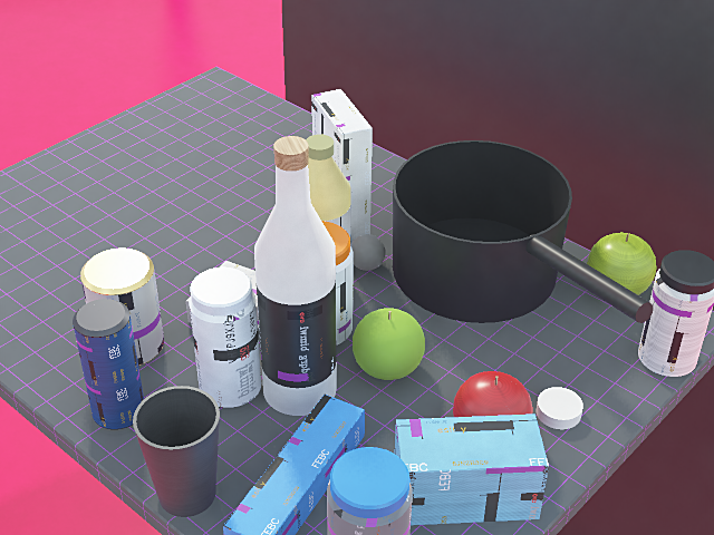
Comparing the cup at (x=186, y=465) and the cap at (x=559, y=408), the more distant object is the cap.
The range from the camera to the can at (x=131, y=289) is 109 centimetres.
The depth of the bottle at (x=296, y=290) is 100 centimetres.
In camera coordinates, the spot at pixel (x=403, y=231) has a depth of 120 centimetres.
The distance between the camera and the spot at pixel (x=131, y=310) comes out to 111 centimetres.
